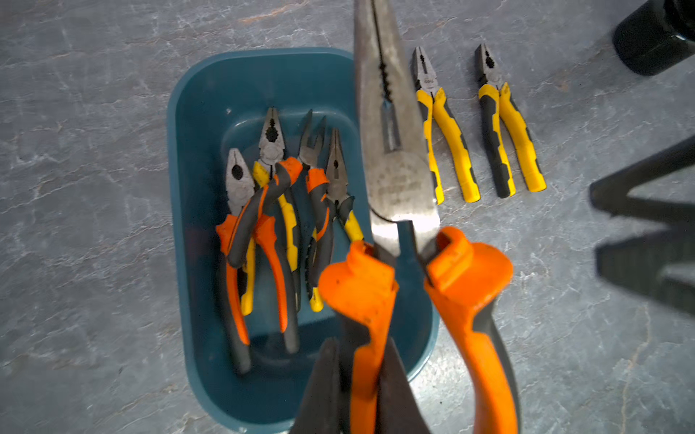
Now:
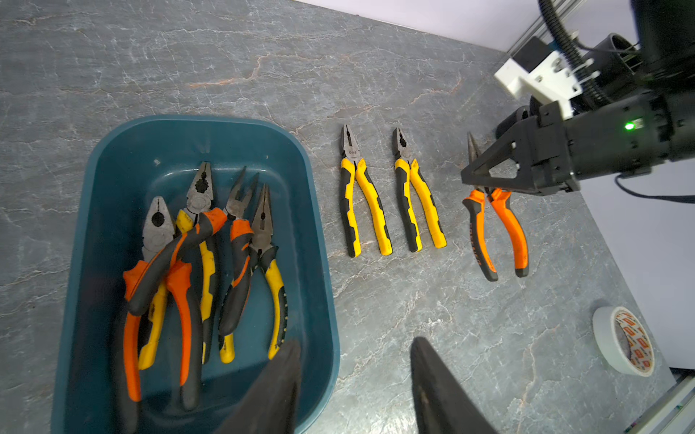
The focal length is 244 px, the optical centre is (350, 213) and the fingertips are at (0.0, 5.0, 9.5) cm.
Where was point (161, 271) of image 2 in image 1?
[251, 225]
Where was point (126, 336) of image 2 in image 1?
[229, 286]
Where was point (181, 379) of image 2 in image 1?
[281, 325]
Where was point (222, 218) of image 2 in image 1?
[298, 168]
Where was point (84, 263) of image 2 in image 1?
[183, 218]
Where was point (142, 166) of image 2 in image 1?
[213, 116]
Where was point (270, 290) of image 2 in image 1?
[351, 242]
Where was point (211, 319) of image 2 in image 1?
[298, 270]
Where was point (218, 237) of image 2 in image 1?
[293, 188]
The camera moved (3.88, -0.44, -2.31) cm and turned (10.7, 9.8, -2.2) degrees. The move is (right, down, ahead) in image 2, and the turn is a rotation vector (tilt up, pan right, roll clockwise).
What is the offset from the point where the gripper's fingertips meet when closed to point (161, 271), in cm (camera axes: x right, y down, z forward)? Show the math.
In image 1: (251, 225)
Lens distortion: small
With the camera's turn undone = (251, 225) rotated by (-10.7, -9.8, 2.2) degrees = (193, 270)
Shift in x = 193 - 161 = 32 px
Pixels from centre = 193 - 350 = -157 px
Depth = (focal length × move right - pixels from centre × move ahead) / shift = (244 × 3.88 - (-157) × (-2.31)) / 32 = (946.72 - 362.67) / 32 = 584.05 / 32 = 18.3 cm
Right of the camera ≈ -14.2 cm
Down from the camera ≈ 4.0 cm
From the fingertips = (right, down, depth) - fingertips = (-14.2, 4.0, 18.3) - (0.0, 5.0, 9.5) = (-14.2, -1.0, 8.8) cm
Between the fingers? no
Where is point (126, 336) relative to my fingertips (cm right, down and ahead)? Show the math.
In image 1: (229, 286)
Lens distortion: small
With the camera's turn undone = (229, 286) rotated by (-10.7, -9.8, 2.2) degrees = (154, 345)
Shift in x = 154 - 126 = 28 px
Pixels from centre = 154 - 350 = -196 px
Depth = (focal length × move right - pixels from centre × move ahead) / shift = (244 × 3.88 - (-196) × (-2.31)) / 28 = (946.72 - 452.76) / 28 = 493.96 / 28 = 17.6 cm
Right of the camera ≈ -16.2 cm
Down from the camera ≈ 8.3 cm
From the fingertips = (right, down, depth) - fingertips = (-16.2, 8.3, 17.6) - (0.0, 5.0, 9.5) = (-16.2, 3.3, 8.1) cm
Between the fingers? no
